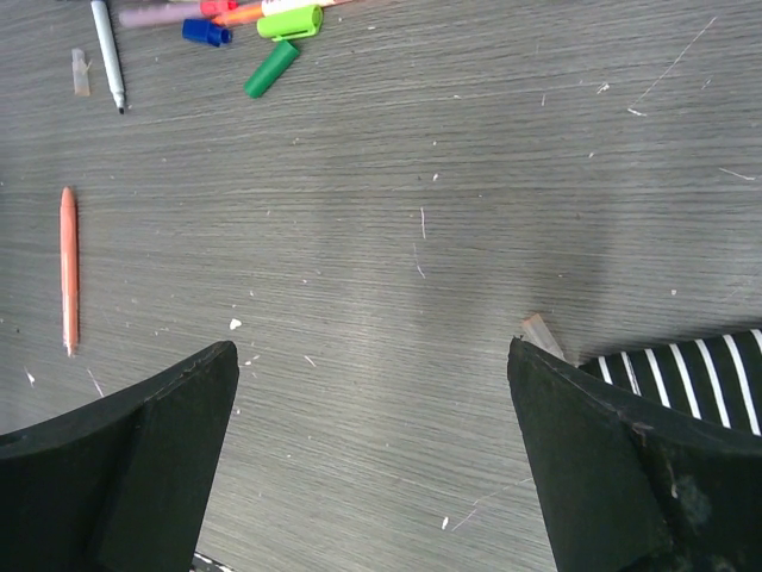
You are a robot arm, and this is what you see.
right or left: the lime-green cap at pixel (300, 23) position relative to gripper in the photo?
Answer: Left.
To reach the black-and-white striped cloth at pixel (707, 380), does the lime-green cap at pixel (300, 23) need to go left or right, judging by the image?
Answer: Right.
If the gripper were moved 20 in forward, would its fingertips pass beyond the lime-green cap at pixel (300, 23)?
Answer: Yes.
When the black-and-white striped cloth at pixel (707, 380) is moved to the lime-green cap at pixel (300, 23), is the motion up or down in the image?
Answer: Up.
